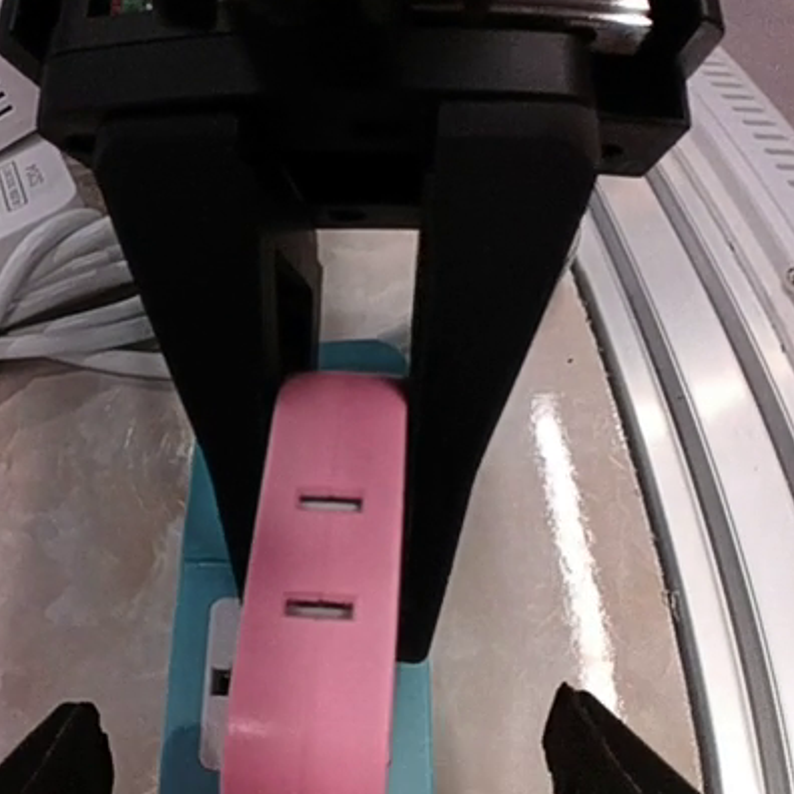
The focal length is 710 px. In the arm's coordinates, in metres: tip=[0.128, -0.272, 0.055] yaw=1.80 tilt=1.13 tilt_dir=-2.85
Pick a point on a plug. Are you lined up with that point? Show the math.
Plug: pixel (309, 664)
Spot straight below the gripper: (323, 734)
Gap right in the picture: about 0.003 m
Gap up in the picture: about 0.001 m
Picture right, in the arm's axes = (cos(yaw), sin(yaw)) = (cos(1.80), sin(1.80)) = (-0.227, 0.974)
Picture up, in the arm's axes = (-sin(yaw), cos(yaw)) = (-0.974, -0.227)
Move = gap right * picture right + gap up * picture up = 0.003 * (-0.227, 0.974) + 0.001 * (-0.974, -0.227) = (-0.002, 0.003) m
New position = tip + move = (0.128, -0.272) + (-0.002, 0.003) = (0.126, -0.269) m
Distance to move = sqrt((-0.002)^2 + 0.003^2) = 0.004 m
Lined up (within 0.02 m)? 0.004 < 0.02, so yes
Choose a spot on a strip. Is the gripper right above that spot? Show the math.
Strip: pixel (195, 704)
Spot straight below the gripper: (323, 734)
Gap right in the picture: about -0.026 m
Gap up in the picture: about 0.009 m
Picture right, in the arm's axes = (cos(yaw), sin(yaw)) = (cos(1.80), sin(1.80)) = (-0.227, 0.974)
Picture up, in the arm's axes = (-sin(yaw), cos(yaw)) = (-0.974, -0.227)
Move = gap right * picture right + gap up * picture up = -0.026 * (-0.227, 0.974) + 0.009 * (-0.974, -0.227) = (-0.003, -0.027) m
New position = tip + move = (0.128, -0.272) + (-0.003, -0.027) = (0.125, -0.299) m
Distance to move = sqrt((-0.003)^2 + (-0.027)^2) = 0.027 m
Lined up (within 0.02 m)? 0.027 >= 0.02, so no
